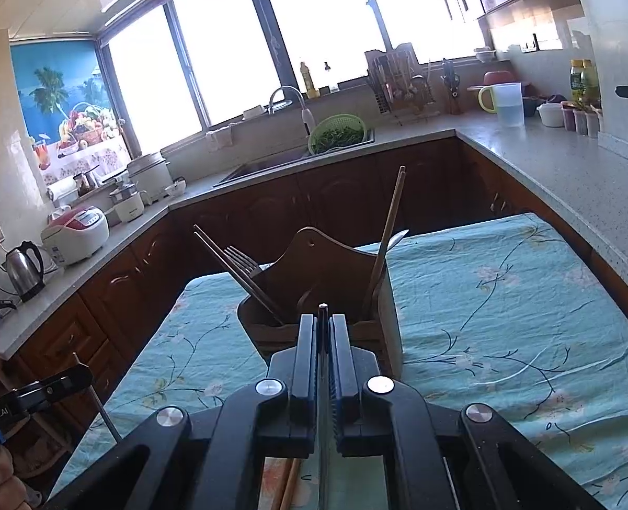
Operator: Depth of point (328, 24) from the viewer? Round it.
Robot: It's 5ft away.
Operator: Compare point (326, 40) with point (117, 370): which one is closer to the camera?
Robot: That would be point (117, 370).
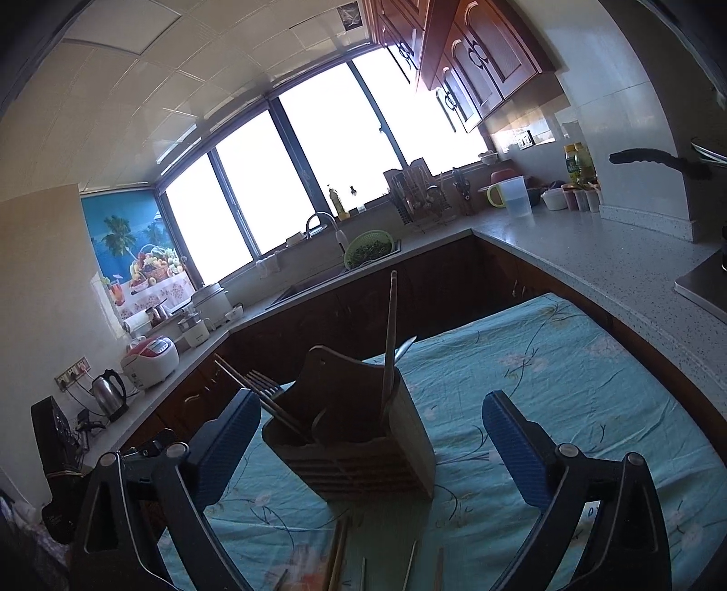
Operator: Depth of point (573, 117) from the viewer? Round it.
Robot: It's 2ft away.
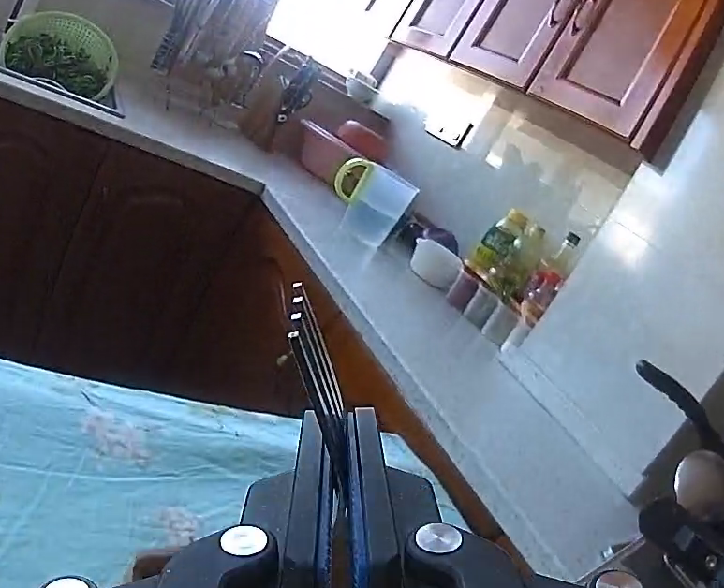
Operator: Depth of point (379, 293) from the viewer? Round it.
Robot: It's 3ft away.
